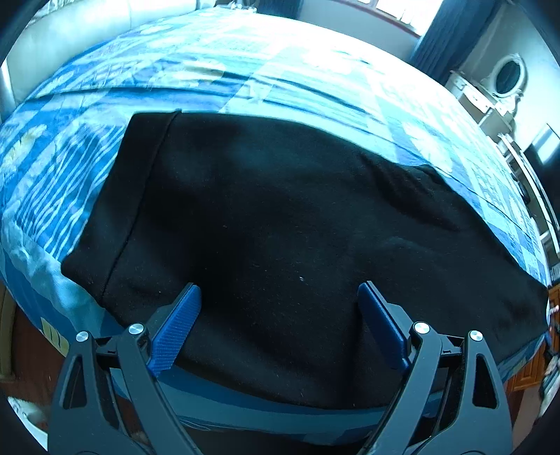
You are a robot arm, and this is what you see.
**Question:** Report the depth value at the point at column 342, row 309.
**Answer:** 11.1 centimetres

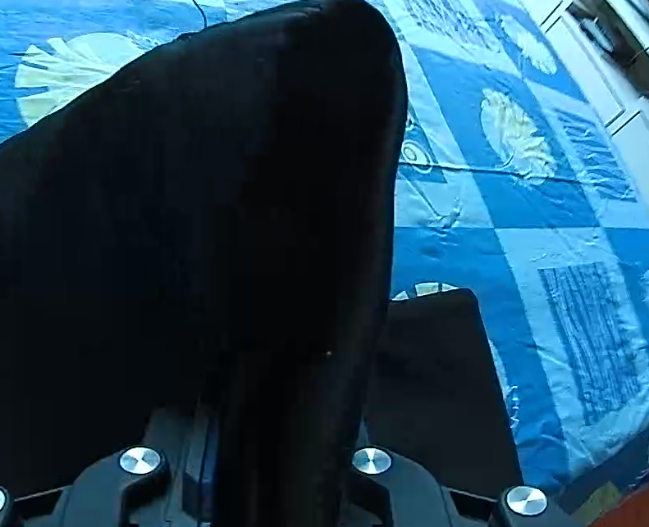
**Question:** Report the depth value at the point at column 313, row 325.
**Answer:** 9.1 centimetres

